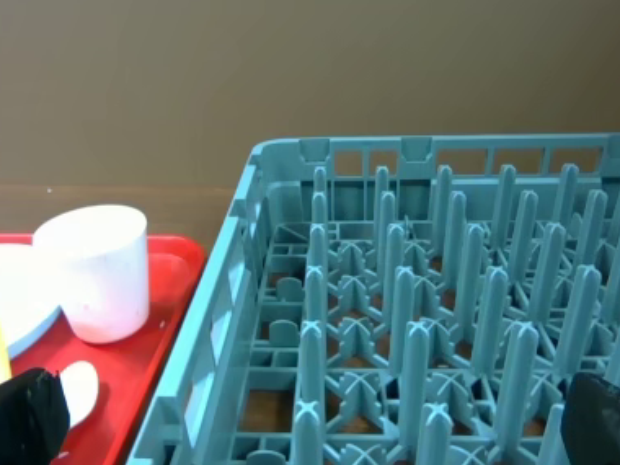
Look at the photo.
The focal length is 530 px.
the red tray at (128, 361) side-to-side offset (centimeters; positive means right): -12.8
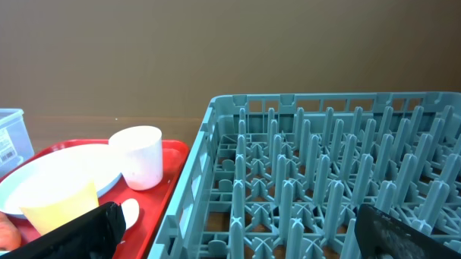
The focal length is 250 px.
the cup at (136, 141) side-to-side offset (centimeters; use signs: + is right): -15.6
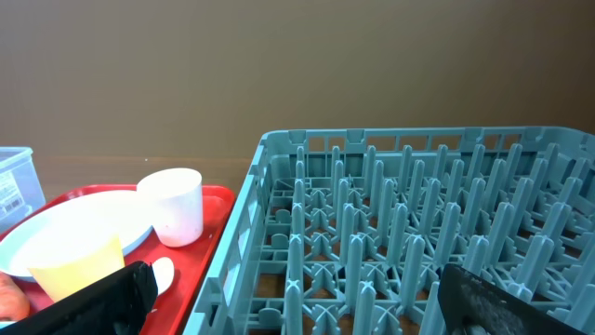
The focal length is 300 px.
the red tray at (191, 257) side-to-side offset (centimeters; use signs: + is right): -12.8
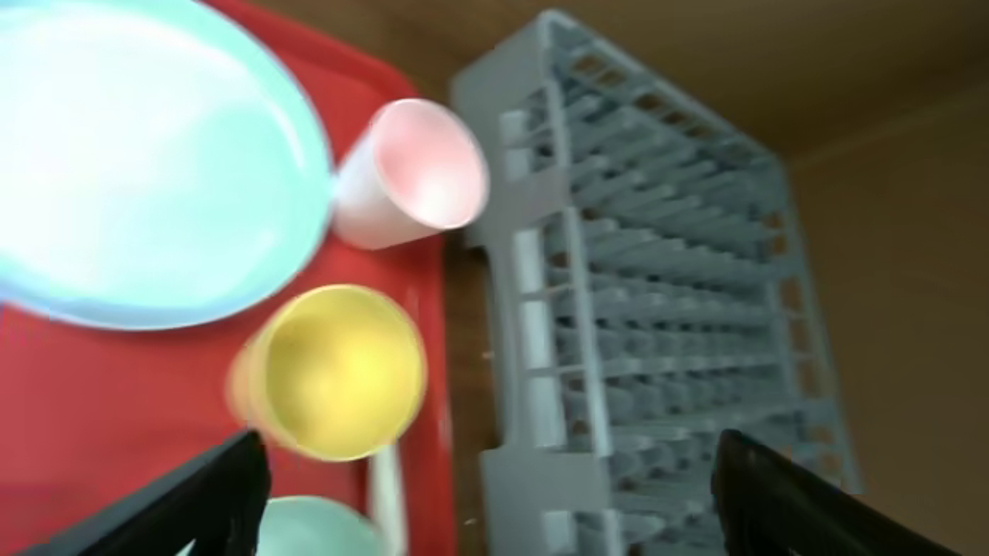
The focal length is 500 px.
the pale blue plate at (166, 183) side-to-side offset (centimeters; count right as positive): -17.3
